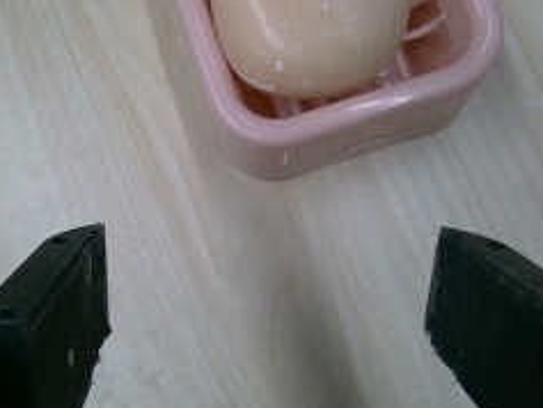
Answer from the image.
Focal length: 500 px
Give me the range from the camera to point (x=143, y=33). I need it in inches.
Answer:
7.1
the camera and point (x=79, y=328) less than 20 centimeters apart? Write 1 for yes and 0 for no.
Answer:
1
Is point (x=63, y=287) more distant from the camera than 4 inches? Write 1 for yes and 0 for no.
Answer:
0
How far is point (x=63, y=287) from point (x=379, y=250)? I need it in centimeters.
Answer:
11.2
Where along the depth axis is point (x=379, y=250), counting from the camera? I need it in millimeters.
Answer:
163
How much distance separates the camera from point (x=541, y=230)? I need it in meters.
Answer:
0.163
